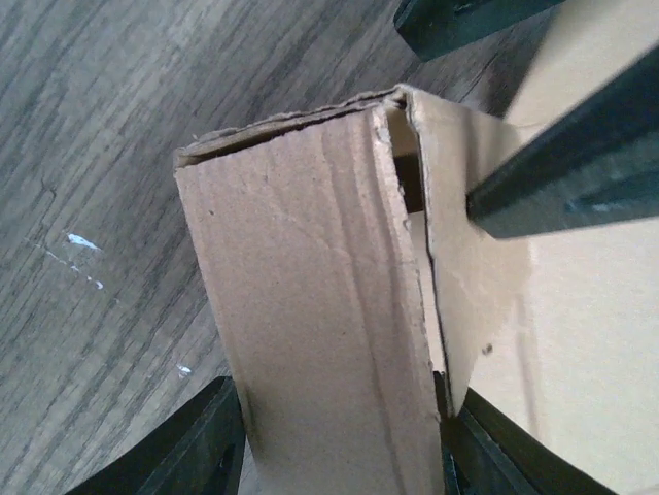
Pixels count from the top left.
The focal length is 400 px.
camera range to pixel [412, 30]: 103 millimeters.
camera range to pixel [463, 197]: 80 millimeters.
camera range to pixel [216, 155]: 78 millimeters.
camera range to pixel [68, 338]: 157 millimeters.
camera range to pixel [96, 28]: 144 millimeters.
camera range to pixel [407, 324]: 67 millimeters.
